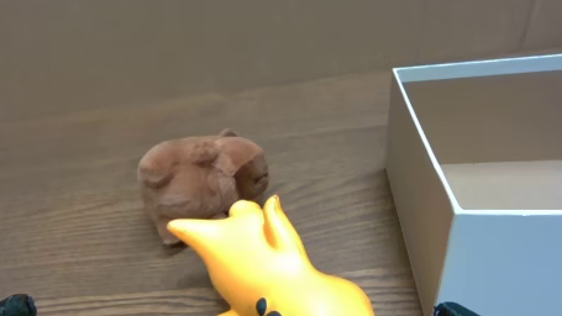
Question: Estimate the true distance between point <89, 105> and point <204, 30>.
Answer: 22.3 centimetres

Question: Tell me: point <204, 30> or point <516, 91>, which is nearer the camera?
Answer: point <516, 91>

Question: Please determine how far apart point <152, 62> and point <21, 275> are.
Answer: 35.9 centimetres

Question: What's the camera's distance to point <456, 226>?
Answer: 20.3 centimetres

Question: Quick check: how far is point <456, 226> from point <406, 217>?
Answer: 11.0 centimetres

Question: the depth at point <406, 217>?
Answer: 31.2 centimetres

Question: please estimate depth for point <152, 62>
Answer: 58.2 centimetres

